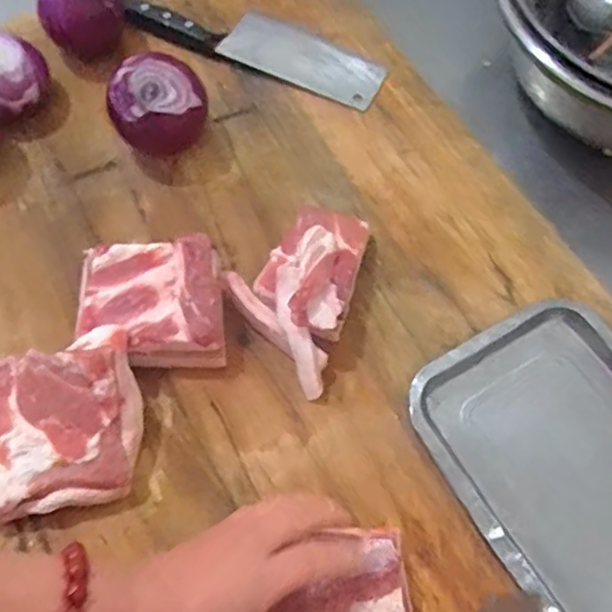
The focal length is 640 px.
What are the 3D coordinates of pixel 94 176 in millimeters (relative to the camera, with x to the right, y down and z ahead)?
(-210, -128, 634)

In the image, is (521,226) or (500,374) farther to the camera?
(521,226)

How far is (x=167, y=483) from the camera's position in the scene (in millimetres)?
504

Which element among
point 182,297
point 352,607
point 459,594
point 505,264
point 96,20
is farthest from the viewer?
point 96,20

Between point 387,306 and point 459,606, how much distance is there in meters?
0.25

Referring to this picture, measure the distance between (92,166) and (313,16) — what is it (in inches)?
11.97

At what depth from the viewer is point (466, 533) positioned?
1.591 ft

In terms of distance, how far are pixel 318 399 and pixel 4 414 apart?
0.24 m

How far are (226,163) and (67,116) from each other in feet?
0.57

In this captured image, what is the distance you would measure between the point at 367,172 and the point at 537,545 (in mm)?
366

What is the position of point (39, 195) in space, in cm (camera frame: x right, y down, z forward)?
(-26.0, -10.7, 62.4)

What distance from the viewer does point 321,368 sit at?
21.01 inches

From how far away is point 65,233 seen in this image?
1.980ft

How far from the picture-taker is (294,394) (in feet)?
1.76

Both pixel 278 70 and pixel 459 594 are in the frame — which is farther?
pixel 278 70

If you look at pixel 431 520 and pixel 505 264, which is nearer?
pixel 431 520

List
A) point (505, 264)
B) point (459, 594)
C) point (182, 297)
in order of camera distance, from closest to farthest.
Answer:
point (459, 594) < point (182, 297) < point (505, 264)

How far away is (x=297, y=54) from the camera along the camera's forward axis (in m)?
0.69

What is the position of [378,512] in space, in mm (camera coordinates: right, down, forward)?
(56, 160, 495)

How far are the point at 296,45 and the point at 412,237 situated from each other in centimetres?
26.2

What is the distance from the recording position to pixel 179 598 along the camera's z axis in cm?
35.8

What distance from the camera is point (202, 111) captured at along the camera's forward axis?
0.60 meters

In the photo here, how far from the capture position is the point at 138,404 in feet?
1.62
